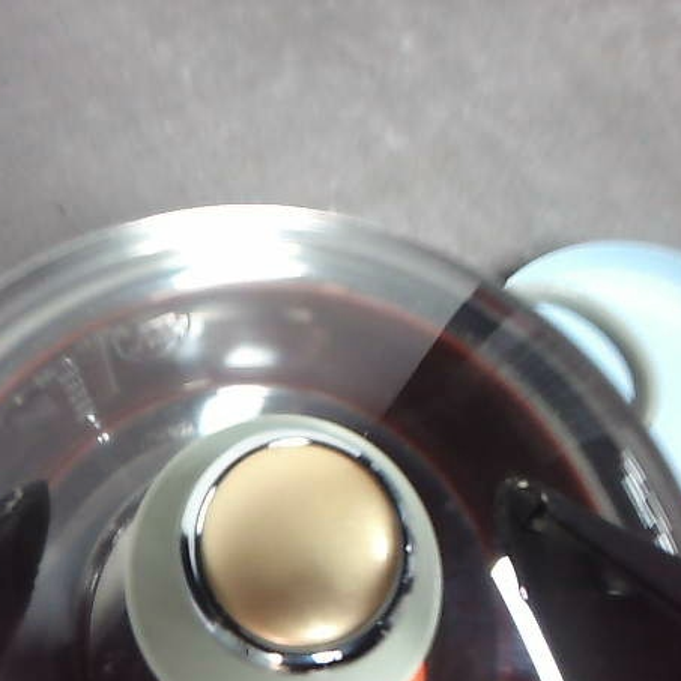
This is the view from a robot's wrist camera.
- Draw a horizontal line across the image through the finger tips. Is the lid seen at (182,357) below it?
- no
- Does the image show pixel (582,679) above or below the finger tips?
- below
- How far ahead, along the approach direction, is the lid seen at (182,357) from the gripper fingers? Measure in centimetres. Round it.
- 12 cm
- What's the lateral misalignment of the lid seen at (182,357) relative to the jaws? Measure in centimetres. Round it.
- left: 3 cm
